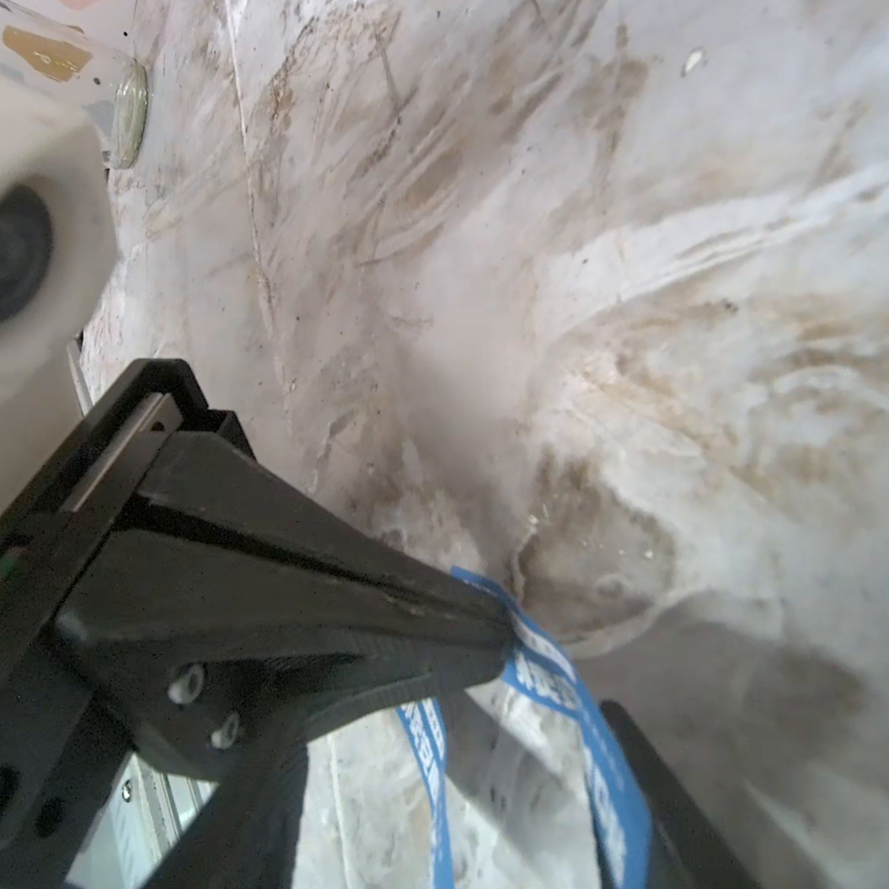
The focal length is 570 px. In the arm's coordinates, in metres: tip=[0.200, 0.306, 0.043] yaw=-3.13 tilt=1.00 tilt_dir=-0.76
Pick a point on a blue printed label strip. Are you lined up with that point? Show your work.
Blue printed label strip: pixel (540, 672)
Going straight down, the gripper lands at: (554, 700)
Gap right in the image ≈ -0.004 m
Gap up in the image ≈ 0.004 m
Image right, in the arm's axes = (cos(yaw), sin(yaw)) = (cos(-3.13), sin(-3.13)) = (-1.000, -0.012)
Image up, in the arm's axes = (-sin(yaw), cos(yaw)) = (0.012, -1.000)
Move = gap right × image right + gap up × image up = -0.004 × (-1.000, -0.012) + 0.004 × (0.012, -1.000) = (0.004, -0.004) m
Target = tip + move = (0.200, 0.306) + (0.004, -0.004) = (0.204, 0.302) m
Distance to move = √(0.004² + (-0.004)²) = 0.006 m
Lined up (within 0.02 m)? 0.006 < 0.02, so yes
